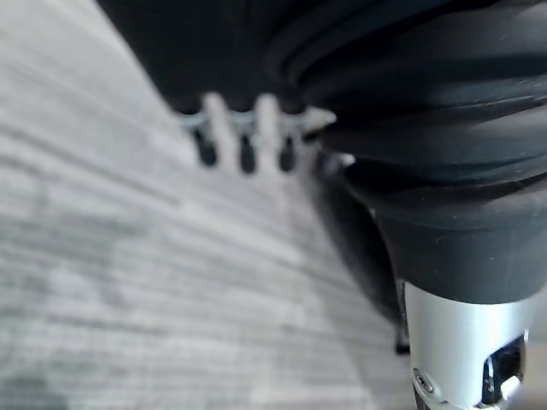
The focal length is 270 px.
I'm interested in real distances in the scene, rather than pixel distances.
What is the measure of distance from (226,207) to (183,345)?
0.704 ft

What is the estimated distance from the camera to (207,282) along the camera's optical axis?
1.295ft

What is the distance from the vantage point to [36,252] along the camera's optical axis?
0.914 ft

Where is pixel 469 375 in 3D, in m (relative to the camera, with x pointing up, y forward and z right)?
(-0.061, 0.106, 0.075)

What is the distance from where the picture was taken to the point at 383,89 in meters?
0.066

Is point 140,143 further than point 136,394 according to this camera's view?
Yes

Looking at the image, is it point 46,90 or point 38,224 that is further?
point 46,90

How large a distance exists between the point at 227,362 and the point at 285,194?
0.326 metres

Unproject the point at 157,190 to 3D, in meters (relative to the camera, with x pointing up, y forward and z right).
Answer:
(0.043, 0.384, -0.174)

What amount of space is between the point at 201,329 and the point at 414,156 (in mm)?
374

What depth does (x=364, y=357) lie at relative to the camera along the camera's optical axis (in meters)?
0.583

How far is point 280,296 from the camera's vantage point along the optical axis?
0.477 m

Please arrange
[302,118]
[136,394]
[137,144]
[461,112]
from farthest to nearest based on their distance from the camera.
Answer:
1. [137,144]
2. [136,394]
3. [302,118]
4. [461,112]

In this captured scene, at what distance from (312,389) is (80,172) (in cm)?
48.4

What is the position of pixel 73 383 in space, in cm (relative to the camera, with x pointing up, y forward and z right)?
(-16.6, 27.0, -20.8)

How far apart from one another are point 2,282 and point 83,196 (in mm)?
115

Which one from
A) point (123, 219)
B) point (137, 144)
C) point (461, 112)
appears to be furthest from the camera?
point (137, 144)

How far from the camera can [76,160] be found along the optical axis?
12.88 inches

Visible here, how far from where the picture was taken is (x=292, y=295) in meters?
0.496

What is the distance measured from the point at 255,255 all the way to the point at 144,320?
7.62 inches

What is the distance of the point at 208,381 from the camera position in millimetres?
359

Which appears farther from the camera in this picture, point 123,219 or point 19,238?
point 123,219

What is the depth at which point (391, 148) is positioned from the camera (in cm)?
7.1
